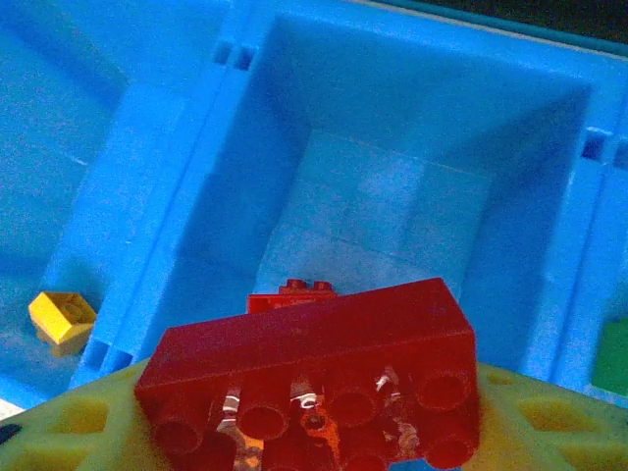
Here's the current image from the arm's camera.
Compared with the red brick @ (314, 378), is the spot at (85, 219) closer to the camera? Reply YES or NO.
NO
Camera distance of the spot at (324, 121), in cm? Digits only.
24.7
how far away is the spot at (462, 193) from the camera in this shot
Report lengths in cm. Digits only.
24.8
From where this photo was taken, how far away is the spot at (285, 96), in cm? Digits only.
20.2
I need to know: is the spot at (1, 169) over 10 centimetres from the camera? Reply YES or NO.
YES
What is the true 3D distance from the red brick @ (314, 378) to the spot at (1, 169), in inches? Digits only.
10.1
